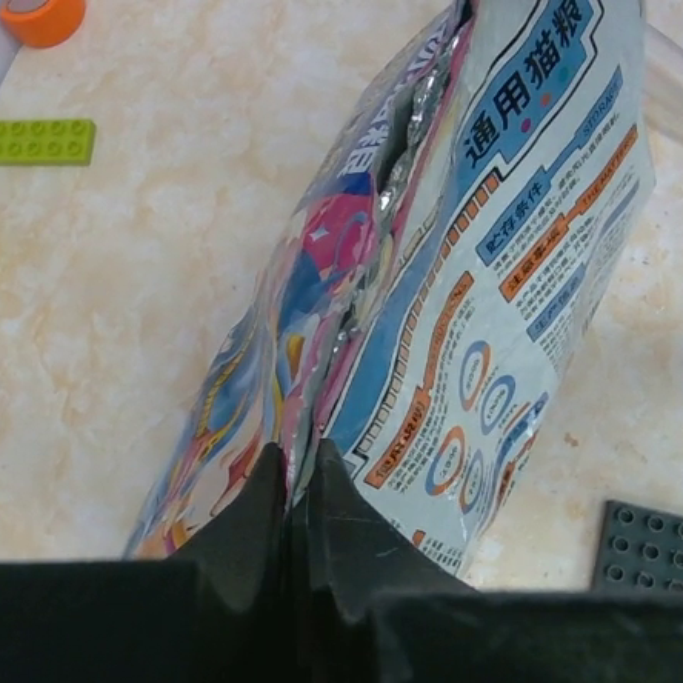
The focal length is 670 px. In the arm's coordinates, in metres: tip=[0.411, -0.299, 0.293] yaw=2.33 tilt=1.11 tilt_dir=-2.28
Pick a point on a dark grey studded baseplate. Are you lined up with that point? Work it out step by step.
Dark grey studded baseplate: at (668, 553)
Going straight down, the gripper lands at: (390, 501)
Error right in the picture ≈ 0.154 m
Error up in the picture ≈ -0.030 m
Picture right, in the arm's axes = (cos(yaw), sin(yaw)) = (cos(2.33), sin(2.33)) = (-0.688, 0.725)
Picture up, in the arm's axes = (-sin(yaw), cos(yaw)) = (-0.725, -0.688)
Move = error right · picture right + error up · picture up = 0.154 · (-0.688, 0.725) + (-0.030) · (-0.725, -0.688) = (-0.084, 0.132) m
New position = tip + move = (0.411, -0.299) + (-0.084, 0.132) = (0.327, -0.167) m
Distance to move = √((-0.084)² + 0.132²) = 0.156 m
Lined up (within 0.02 m)? 0.156 ≥ 0.02, so no
